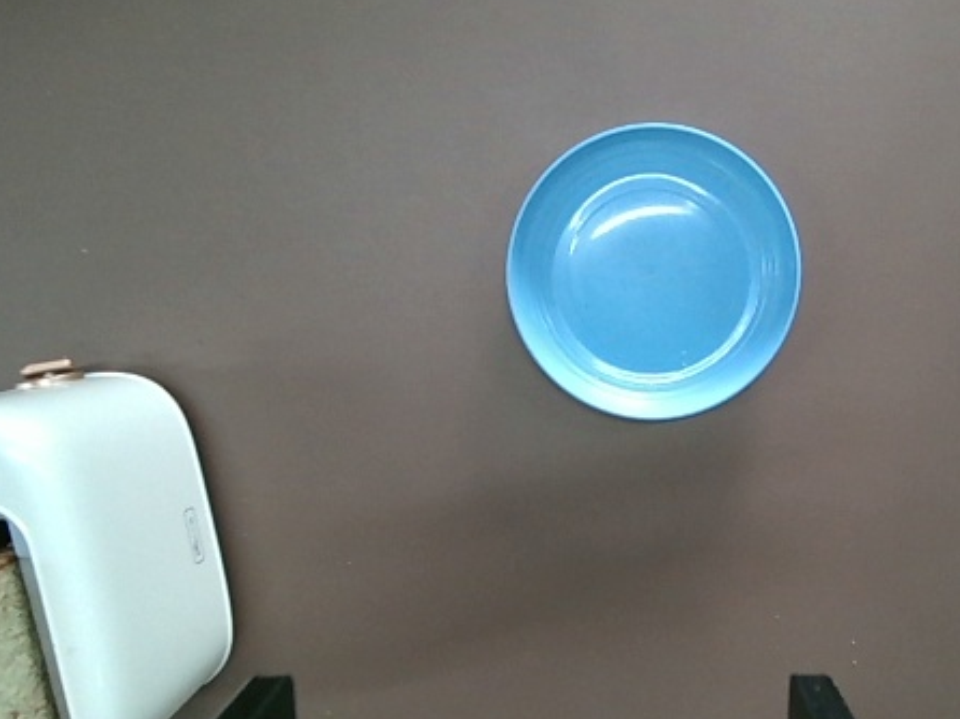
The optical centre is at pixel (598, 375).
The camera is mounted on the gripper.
**What would the coordinates of the white toaster be in the camera's reference frame (x right, y down, z forward), in millimeters?**
(-287, 48, 450)

